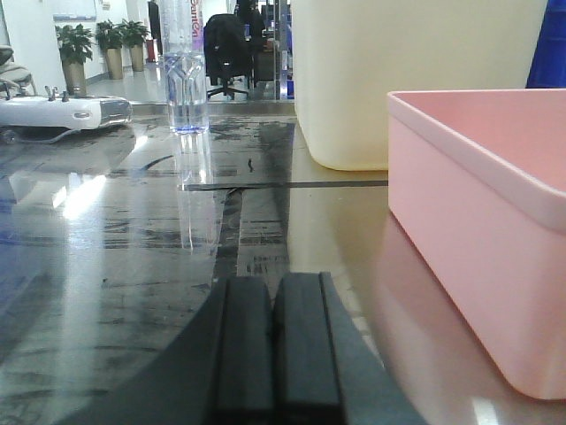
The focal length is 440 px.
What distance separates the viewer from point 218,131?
664mm

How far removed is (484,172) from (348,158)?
0.26 meters

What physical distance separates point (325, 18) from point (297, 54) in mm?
145

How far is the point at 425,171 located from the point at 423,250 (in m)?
0.06

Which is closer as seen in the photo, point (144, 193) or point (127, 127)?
point (144, 193)

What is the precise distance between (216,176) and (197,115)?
0.687 feet

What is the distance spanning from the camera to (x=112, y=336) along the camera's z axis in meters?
0.24

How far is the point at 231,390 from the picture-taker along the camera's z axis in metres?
0.07

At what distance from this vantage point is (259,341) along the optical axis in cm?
8.6

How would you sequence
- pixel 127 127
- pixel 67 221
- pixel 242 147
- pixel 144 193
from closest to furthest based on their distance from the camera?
pixel 67 221 → pixel 144 193 → pixel 242 147 → pixel 127 127

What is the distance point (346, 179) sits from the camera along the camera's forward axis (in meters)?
0.46

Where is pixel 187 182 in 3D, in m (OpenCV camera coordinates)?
(-0.092, -0.010, 0.454)

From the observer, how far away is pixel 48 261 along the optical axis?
1.015ft

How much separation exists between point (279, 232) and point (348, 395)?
0.901ft

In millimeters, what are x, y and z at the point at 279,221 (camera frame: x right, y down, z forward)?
(2, 24, 365)

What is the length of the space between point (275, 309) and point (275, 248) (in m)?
0.23

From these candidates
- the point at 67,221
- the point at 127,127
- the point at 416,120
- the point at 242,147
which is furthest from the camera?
the point at 127,127

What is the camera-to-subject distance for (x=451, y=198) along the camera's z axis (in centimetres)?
25.1

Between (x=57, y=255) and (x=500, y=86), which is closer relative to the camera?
(x=57, y=255)

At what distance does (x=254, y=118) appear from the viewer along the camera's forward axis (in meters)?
0.76

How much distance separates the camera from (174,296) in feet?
0.89

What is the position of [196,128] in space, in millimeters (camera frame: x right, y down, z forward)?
(-119, -96, 652)
